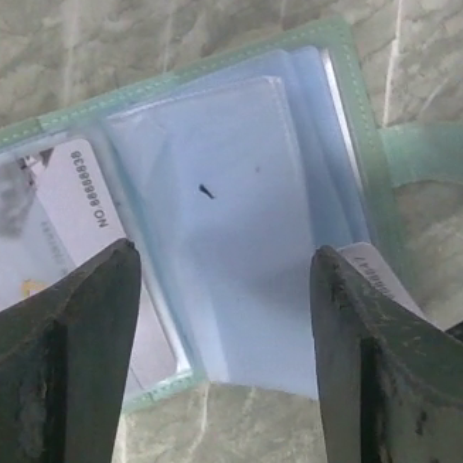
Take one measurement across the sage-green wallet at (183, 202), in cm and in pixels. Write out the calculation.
Actual size ≈ 11.2 cm
Edges: (143, 83), (246, 385)
Size in the image = √((246 - 143)² + (385 - 83)²) = 319 px
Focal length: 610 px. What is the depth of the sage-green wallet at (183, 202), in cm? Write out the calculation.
Depth = focal length · actual size / size in the image = 610 · 11.2 / 319 = 21.4 cm
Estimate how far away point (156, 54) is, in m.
0.190
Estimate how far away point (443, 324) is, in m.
0.235
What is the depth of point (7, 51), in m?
0.181
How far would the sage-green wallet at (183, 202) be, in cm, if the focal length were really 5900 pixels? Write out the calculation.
Depth = focal length · actual size / size in the image = 5900 · 11.2 / 319 = 207.1 cm
